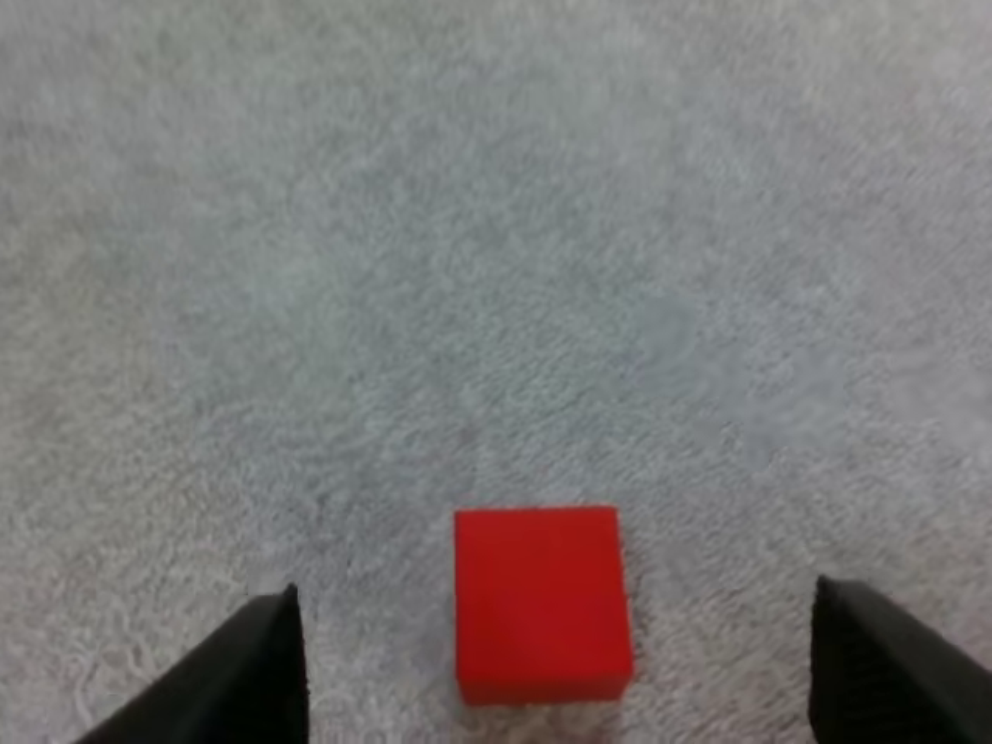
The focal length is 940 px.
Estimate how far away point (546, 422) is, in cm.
27.6
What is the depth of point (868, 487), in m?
0.267
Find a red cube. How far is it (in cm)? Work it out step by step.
Location: (543, 623)
Edge pixels: (539, 508), (545, 703)
Apparent span = sqrt((545 - 539)^2 + (703 - 508)^2) = 195 px
Real span ≈ 4.8 cm
Distance from the camera = focal length * real span / apparent span = 940 * 4.8 / 195 = 23.1 cm
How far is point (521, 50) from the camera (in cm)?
34.3
